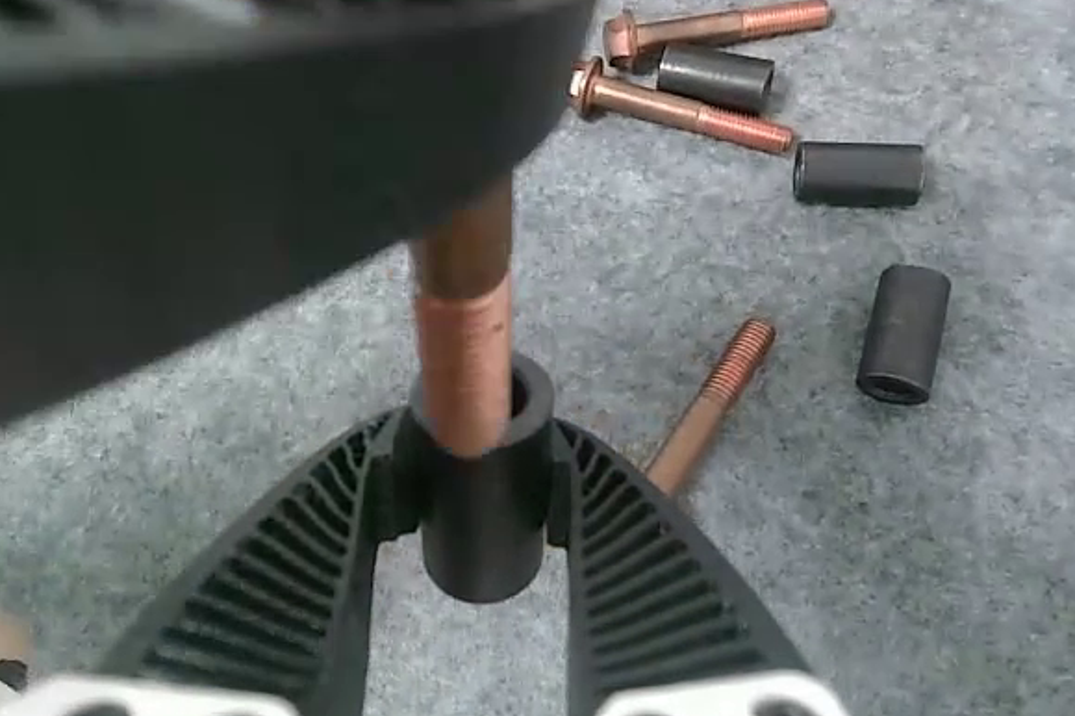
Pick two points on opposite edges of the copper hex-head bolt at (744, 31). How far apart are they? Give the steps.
Actual span ≈ 7.5 cm
Endpoints: (603, 40), (823, 27)
Span in pixels = √((823 - 603)² + (40 - 27)²) = 220 px
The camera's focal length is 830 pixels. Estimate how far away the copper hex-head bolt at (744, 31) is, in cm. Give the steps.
Distance = focal length × actual span / span in pixels = 830 × 7.5 / 220 = 28.3 cm
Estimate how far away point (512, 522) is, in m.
0.120
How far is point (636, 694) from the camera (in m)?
0.078
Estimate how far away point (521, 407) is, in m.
0.119
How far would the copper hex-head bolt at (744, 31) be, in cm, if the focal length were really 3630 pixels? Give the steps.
Distance = focal length × actual span / span in pixels = 3630 × 7.5 / 220 = 123.8 cm
